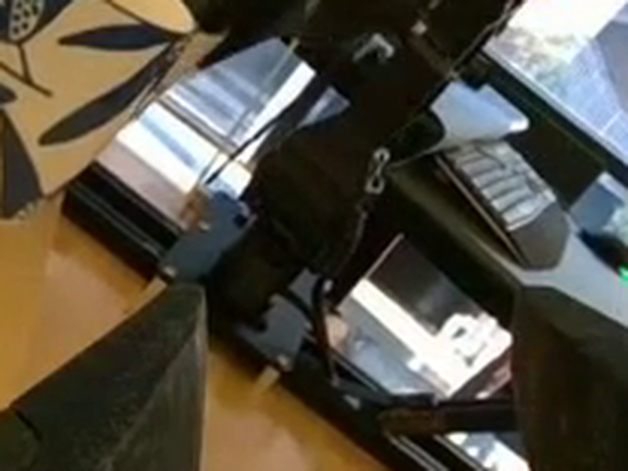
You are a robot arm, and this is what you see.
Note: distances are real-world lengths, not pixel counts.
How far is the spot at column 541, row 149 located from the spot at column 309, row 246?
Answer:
I get 278.2 cm.
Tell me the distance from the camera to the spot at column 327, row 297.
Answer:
I'd say 78.3 cm.
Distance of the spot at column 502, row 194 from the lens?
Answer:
Roughly 134.1 cm.
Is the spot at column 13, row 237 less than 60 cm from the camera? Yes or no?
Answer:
yes
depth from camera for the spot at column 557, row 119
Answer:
Roughly 333.5 cm.
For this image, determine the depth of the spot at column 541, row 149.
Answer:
The depth is 336.8 cm.
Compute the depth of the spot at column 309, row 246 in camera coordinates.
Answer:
Roughly 71.5 cm.
